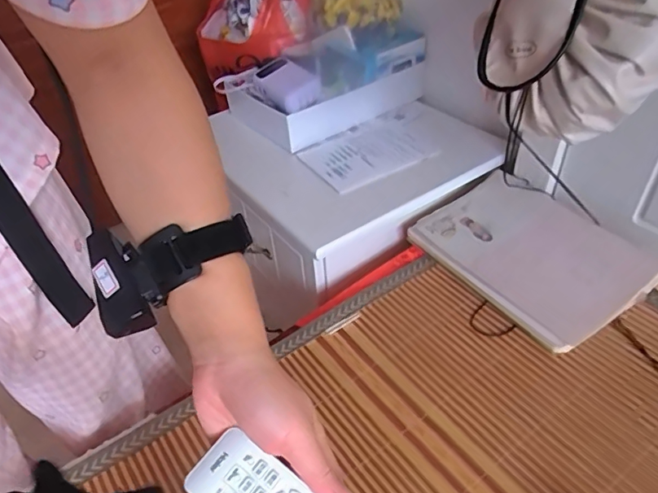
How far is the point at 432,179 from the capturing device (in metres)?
0.72

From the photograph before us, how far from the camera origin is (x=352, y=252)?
0.76 metres

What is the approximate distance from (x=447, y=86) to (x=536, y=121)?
331 millimetres

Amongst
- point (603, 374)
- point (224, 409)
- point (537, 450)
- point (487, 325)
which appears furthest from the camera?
point (487, 325)

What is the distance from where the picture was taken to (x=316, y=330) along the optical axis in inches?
23.77

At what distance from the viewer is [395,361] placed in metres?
0.58

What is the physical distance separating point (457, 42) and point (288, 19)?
359 mm

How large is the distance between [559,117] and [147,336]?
52.7 centimetres

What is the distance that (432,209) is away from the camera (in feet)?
2.44

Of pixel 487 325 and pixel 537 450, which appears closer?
pixel 537 450

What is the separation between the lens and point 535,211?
27.46 inches

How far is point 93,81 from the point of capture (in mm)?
296

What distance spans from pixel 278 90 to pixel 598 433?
24.90 inches

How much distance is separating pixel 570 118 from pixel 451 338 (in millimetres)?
264

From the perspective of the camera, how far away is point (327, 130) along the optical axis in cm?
85.9

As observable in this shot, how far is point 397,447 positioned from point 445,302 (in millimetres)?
207

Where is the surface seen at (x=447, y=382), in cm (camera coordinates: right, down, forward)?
(13.0, 15.2, 55.0)

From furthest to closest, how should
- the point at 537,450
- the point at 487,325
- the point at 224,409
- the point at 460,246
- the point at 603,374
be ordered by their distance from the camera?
the point at 460,246 → the point at 487,325 → the point at 603,374 → the point at 537,450 → the point at 224,409

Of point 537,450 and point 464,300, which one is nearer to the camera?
point 537,450

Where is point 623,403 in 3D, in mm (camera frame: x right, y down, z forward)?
(298, 160, 512)

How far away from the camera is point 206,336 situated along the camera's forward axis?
0.30m

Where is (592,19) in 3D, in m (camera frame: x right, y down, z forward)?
(0.244, -0.209, 0.500)

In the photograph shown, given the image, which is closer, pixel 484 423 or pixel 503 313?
pixel 484 423
